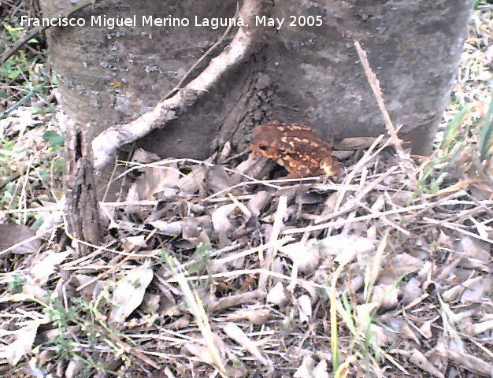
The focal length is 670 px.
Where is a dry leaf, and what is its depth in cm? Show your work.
Location: (130, 292)
Opposite edges: (112, 321), (148, 263)
Apparent size = sqrt((148 - 112)**2 + (321 - 263)**2) = 68 px
Actual size ~ 6.0 cm
Distance = focal length * actual size / apparent size = 670 * 6.0 / 68 = 59.1 cm
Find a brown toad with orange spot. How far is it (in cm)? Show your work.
Location: (294, 149)
Opposite edges: (253, 131), (339, 168)
Apparent size = sqrt((339 - 253)**2 + (168 - 131)**2) = 94 px
Actual size ~ 9.4 cm
Distance = focal length * actual size / apparent size = 670 * 9.4 / 94 = 67.0 cm
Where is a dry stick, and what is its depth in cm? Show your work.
Location: (379, 98)
Opposite edges: (356, 41), (402, 155)
Apparent size = sqrt((402 - 356)**2 + (155 - 41)**2) = 123 px
Actual size ~ 11.5 cm
Distance = focal length * actual size / apparent size = 670 * 11.5 / 123 = 62.6 cm
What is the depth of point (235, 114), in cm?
70.9
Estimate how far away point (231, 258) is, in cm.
60.7
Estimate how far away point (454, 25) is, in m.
0.653
